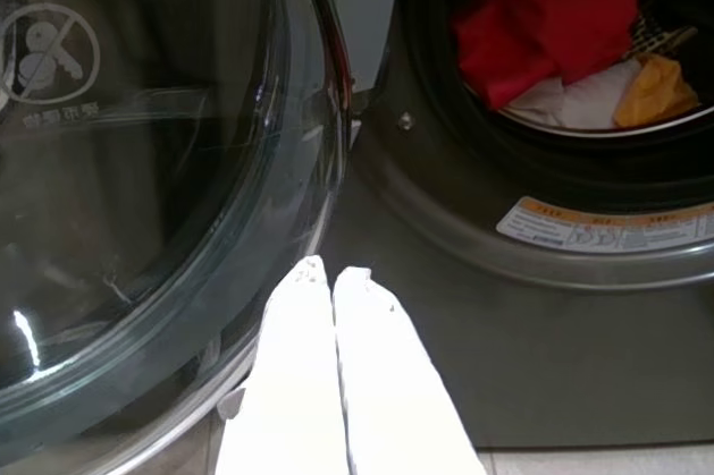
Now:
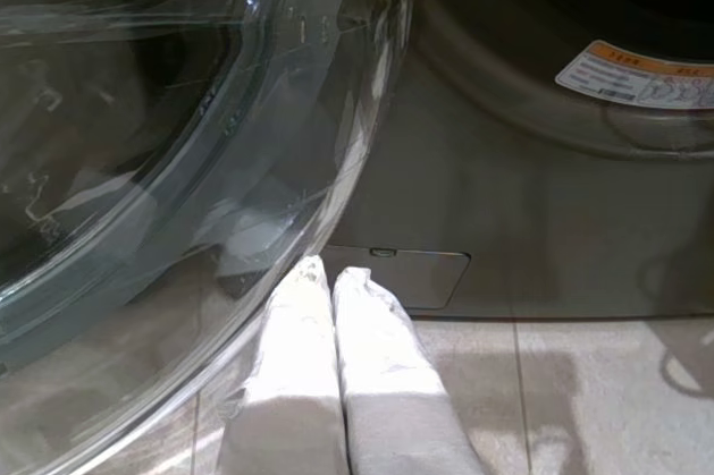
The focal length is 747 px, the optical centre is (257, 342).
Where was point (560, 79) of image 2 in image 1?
[500, 228]
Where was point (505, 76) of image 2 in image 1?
[456, 225]
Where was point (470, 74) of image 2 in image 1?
[427, 222]
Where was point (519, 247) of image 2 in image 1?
[486, 375]
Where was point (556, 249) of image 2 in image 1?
[519, 377]
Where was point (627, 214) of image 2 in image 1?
[574, 343]
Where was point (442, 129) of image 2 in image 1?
[408, 268]
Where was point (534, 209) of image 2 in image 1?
[493, 338]
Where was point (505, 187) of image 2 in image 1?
[467, 319]
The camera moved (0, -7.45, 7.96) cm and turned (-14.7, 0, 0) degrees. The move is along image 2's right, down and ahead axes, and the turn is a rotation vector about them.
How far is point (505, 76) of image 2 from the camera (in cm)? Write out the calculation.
In image 1: (456, 225)
Lens distortion: small
Corrected for the turn = (456, 225) rotated by (14.7, 0, 0) degrees = (472, 16)
Shift in y = 16 − 76 = -60 px
Pixels from centre = 16 − 342 = -326 px
Depth = (focal length × move down − pixels from centre × move ahead) / shift = (747 × (-7.45) − (-326) × 7.96) / (-60) = (-5565.15 − (-2594.96)) / (-60) = -2970.19 / (-60) = 49.5 cm
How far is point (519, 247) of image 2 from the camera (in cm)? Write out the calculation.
In image 1: (486, 375)
Lens distortion: small
Corrected for the turn = (486, 375) rotated by (14.7, 0, 0) degrees = (491, 181)
Shift in y = 181 − 247 = -66 px
Pixels from centre = 181 − 342 = -161 px
Depth = (focal length × move down − pixels from centre × move ahead) / shift = (747 × (-7.45) − (-161) × 7.96) / (-66) = (-5565.15 − (-1281.56)) / (-66) = -4283.59 / (-66) = 64.9 cm
